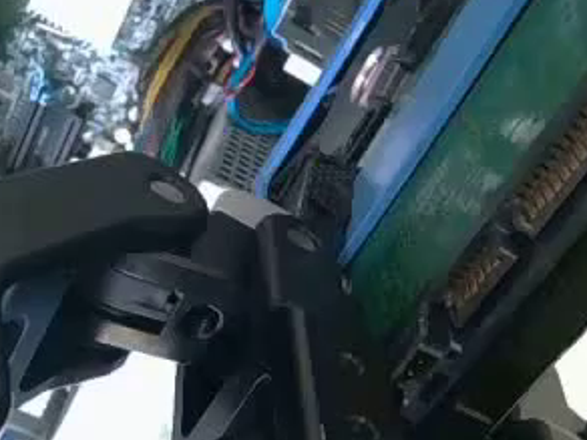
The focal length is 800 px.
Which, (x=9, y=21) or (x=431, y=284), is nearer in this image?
(x=431, y=284)

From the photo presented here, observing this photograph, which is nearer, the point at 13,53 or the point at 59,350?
the point at 59,350

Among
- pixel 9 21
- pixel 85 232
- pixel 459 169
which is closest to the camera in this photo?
pixel 85 232

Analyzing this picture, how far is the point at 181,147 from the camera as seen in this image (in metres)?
0.436

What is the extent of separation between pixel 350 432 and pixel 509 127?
4.9cm

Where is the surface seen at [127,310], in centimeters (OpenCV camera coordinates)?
(-2.2, 1.2, 10.6)

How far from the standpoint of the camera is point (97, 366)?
0.371 ft

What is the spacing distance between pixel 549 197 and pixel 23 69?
1.298ft

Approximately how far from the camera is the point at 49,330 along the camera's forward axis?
0.103 metres

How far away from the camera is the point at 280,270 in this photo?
0.342 feet

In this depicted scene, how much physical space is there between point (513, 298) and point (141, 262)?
47 mm

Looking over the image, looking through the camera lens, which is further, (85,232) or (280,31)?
(280,31)

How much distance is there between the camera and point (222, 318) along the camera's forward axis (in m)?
0.110

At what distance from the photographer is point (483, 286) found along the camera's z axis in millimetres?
100

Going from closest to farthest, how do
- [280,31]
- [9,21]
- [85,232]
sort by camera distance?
[85,232] → [280,31] → [9,21]

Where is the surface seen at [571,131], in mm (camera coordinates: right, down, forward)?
(34, -11, 94)

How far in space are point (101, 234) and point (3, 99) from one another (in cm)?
38.6

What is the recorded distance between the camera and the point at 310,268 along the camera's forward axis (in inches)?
4.23

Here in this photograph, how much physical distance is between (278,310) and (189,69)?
289mm

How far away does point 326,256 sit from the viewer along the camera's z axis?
0.369 feet

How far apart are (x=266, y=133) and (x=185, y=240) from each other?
0.837 ft

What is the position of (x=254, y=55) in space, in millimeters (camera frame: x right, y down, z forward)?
(-16, -69, 342)

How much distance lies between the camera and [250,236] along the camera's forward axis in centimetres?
11.8
